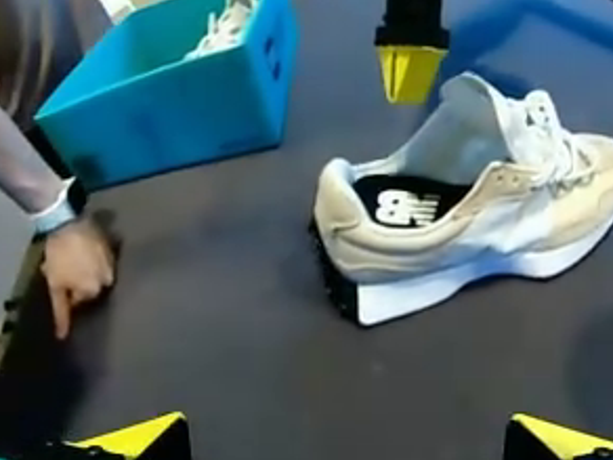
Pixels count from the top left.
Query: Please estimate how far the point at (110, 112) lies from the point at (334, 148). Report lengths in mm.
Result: 273 millimeters
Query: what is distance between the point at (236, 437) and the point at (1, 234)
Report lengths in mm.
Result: 1828 millimeters
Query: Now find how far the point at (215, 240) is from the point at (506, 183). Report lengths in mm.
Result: 289 millimeters
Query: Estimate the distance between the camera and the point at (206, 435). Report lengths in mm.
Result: 308 millimeters
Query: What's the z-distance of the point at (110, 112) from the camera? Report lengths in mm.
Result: 485 millimeters
